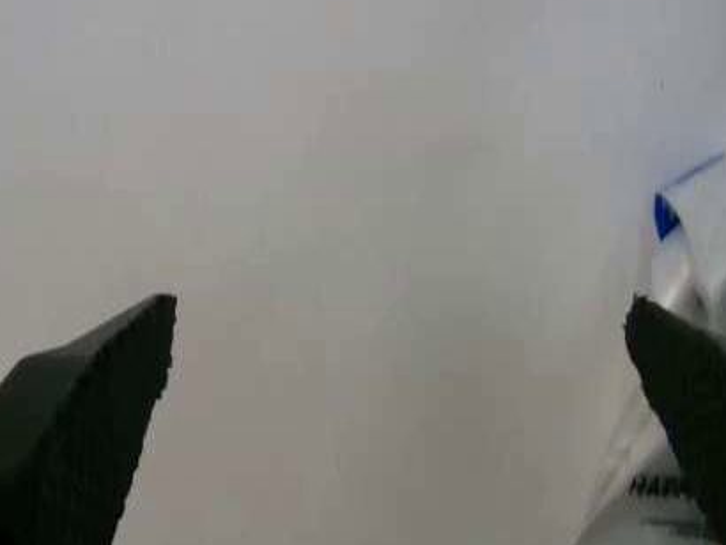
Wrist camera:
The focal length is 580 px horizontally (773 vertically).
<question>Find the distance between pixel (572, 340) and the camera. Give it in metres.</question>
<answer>0.500 metres</answer>
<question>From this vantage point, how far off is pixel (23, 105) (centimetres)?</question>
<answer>54.2 centimetres</answer>
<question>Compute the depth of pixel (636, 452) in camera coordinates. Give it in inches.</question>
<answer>17.5 inches</answer>
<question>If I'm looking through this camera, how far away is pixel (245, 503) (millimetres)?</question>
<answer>569 millimetres</answer>
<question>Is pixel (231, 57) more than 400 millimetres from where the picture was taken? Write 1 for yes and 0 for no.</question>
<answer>1</answer>
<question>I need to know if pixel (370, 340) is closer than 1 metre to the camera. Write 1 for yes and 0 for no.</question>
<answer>1</answer>
